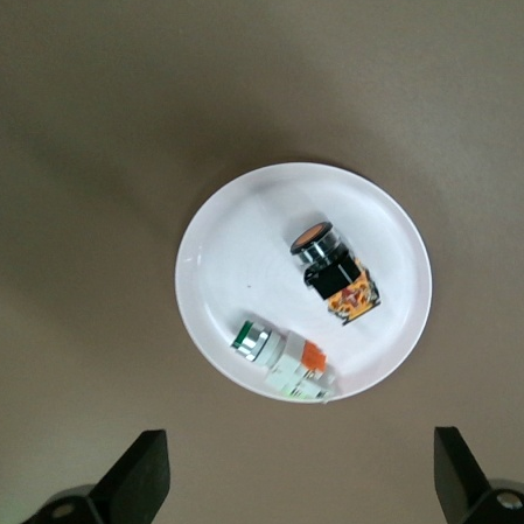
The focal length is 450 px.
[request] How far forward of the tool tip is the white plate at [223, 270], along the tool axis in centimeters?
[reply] 17.8 cm
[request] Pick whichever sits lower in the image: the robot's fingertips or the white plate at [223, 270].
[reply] the robot's fingertips
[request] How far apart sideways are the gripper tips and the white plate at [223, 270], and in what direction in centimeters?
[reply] 6.7 cm to the left
